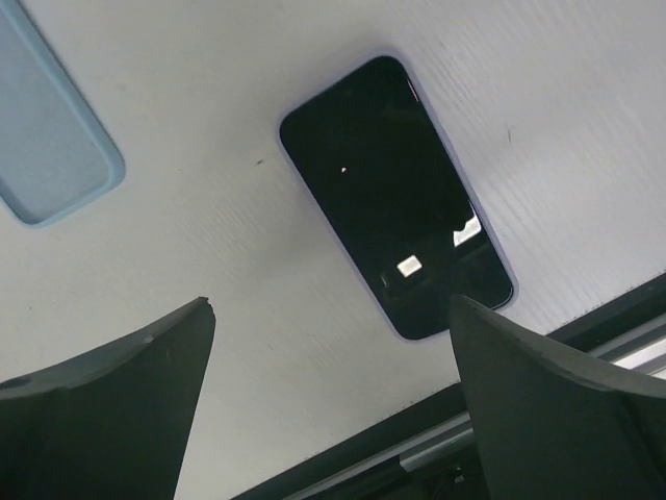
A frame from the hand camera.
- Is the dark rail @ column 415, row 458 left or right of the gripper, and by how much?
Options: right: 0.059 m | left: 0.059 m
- right: 0.059 m
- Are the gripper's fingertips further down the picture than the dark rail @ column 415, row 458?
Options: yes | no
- no
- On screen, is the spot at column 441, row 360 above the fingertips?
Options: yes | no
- no
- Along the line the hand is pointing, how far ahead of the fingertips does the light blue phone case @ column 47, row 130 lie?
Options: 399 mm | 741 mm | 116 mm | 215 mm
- 116 mm
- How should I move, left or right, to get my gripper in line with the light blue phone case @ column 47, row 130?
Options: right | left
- left
